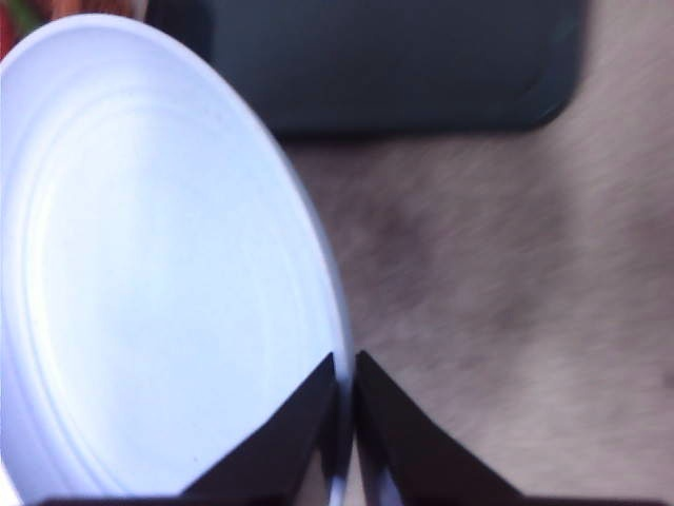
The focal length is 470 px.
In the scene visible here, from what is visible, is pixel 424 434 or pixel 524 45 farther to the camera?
pixel 524 45

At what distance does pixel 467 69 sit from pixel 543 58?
3.1cm

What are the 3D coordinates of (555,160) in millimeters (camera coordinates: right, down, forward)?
(82, -36, 188)

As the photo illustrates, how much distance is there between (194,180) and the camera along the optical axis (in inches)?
5.78

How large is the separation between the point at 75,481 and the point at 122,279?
0.284 feet

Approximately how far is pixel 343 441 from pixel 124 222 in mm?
117

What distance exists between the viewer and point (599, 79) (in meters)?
0.184

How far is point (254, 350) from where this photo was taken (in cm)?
14.4

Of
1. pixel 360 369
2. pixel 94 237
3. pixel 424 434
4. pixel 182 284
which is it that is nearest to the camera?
pixel 424 434

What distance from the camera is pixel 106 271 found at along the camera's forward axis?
0.181m

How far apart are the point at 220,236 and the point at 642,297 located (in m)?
0.146

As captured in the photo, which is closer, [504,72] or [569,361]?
[569,361]

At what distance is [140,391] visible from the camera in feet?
0.586

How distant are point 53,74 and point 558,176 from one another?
0.596ft

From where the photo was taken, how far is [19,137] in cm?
17.5

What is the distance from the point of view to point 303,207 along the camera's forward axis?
9.6 centimetres

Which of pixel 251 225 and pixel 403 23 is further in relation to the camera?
pixel 403 23

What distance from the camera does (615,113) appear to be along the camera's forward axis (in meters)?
0.179

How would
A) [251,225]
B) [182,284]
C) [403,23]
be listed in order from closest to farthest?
[251,225] → [182,284] → [403,23]

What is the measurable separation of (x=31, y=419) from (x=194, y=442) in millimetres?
87

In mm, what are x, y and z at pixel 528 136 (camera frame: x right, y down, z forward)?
(74, -47, 194)

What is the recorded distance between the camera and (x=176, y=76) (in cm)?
13.3

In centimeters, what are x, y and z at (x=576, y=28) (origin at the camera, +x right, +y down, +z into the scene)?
(8.9, -8.6, 18.4)
